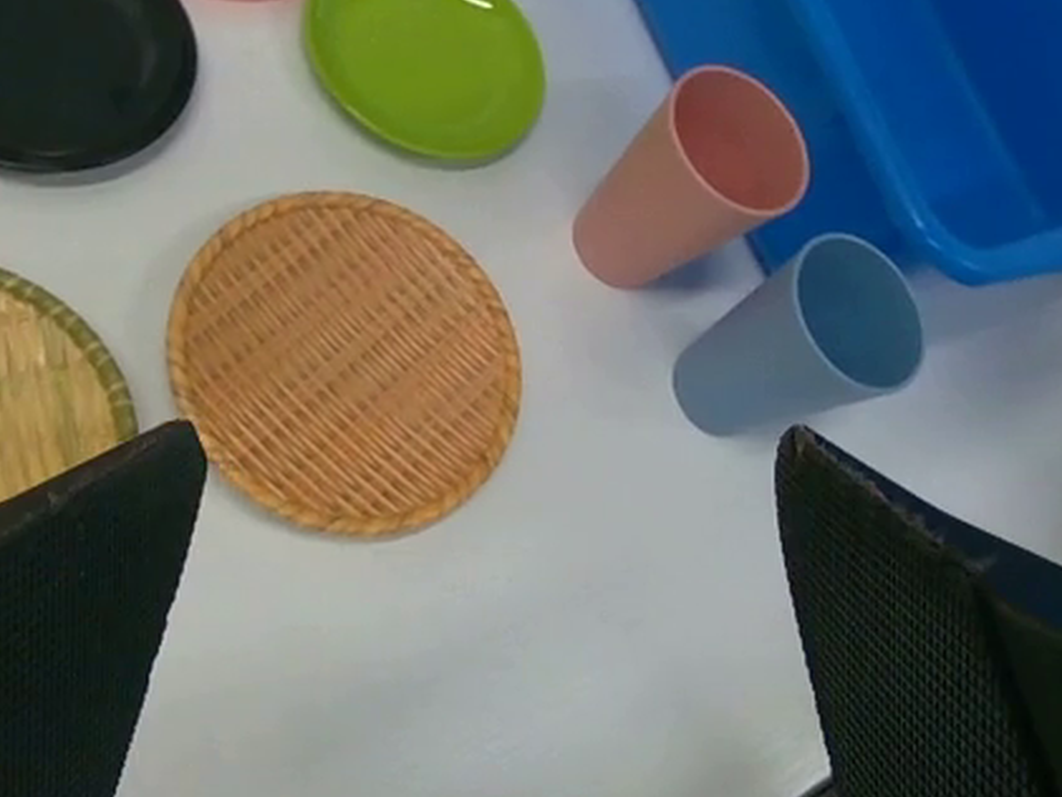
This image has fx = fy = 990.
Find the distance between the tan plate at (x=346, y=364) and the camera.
I'd estimate 49.4 centimetres.

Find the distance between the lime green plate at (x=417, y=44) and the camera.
I'd estimate 59.2 centimetres.

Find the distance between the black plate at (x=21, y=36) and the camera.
I'd estimate 48.4 centimetres.

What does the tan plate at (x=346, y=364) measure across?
Roughly 17.4 centimetres.

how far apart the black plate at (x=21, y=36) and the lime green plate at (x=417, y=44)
Around 21.5 centimetres.

